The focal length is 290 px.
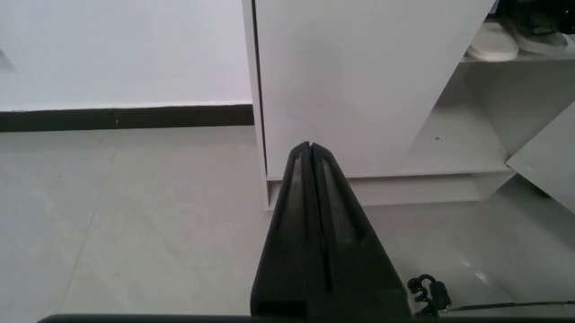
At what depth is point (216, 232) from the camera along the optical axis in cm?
58.0

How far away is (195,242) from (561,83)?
0.647 metres

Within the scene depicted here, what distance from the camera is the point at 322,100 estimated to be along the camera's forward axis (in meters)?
0.361

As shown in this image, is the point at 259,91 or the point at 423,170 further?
the point at 423,170

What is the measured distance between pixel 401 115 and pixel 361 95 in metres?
0.071

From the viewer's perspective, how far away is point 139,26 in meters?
0.526

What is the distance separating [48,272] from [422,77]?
694 mm

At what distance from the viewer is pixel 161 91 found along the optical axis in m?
0.641

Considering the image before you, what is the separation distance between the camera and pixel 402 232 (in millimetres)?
587

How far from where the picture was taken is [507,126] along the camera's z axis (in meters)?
0.513

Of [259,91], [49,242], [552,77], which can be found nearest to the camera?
[259,91]

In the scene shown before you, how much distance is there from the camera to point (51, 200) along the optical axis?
61.1 centimetres

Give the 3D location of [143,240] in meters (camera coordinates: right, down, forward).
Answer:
(-0.276, 0.144, 0.568)

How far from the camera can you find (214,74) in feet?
2.011

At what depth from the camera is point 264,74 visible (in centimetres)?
32.3

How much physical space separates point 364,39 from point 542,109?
13.65 inches

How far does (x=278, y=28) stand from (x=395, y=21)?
116 millimetres

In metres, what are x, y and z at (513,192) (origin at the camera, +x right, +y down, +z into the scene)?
(0.508, 0.056, 0.643)

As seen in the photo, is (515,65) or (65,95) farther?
(65,95)

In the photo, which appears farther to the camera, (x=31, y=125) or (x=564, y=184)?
(x=31, y=125)

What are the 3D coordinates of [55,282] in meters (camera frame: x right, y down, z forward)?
(-0.415, 0.207, 0.524)

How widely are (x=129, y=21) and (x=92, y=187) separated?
0.351 meters

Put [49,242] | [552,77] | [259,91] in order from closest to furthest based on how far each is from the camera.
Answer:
[259,91] → [552,77] → [49,242]
